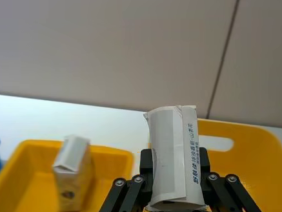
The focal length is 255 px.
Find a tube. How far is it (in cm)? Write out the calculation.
Location: (173, 155)
Opposite edges: (152, 159), (199, 156)
Size in the image = sqrt((199 - 152)^2 + (159 - 156)^2) = 47 px
True size: about 2.9 cm
Distance = focal length * true size / size in the image = 255 * 2.9 / 47 = 15.7 cm
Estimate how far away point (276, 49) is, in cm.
47.7
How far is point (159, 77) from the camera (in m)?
0.548
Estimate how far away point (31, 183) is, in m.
0.416
